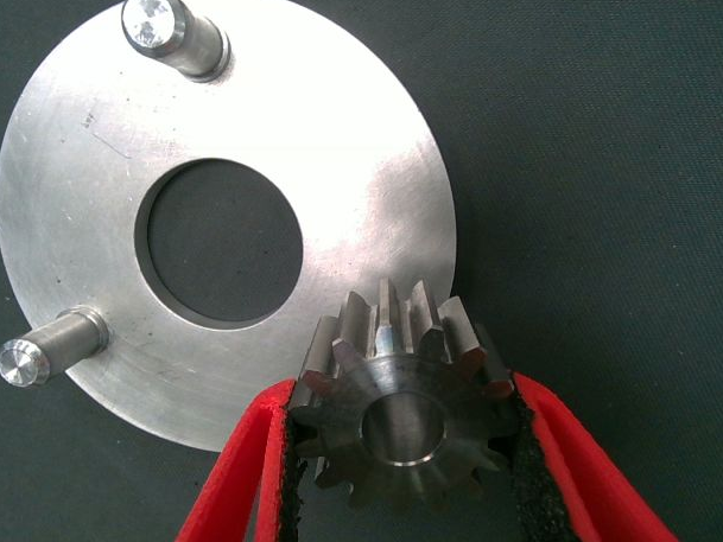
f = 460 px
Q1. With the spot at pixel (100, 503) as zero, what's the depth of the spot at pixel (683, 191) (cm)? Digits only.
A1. -3.4

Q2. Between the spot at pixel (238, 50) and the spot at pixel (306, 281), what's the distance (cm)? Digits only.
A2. 6.3

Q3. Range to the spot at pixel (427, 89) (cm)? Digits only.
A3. 12.4

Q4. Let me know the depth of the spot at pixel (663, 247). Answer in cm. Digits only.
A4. 12.9

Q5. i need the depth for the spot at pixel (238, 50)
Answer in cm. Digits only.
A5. 11.8

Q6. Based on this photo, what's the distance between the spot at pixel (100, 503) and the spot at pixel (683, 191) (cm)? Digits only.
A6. 21.3

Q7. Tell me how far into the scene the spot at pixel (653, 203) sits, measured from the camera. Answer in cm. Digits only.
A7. 12.7

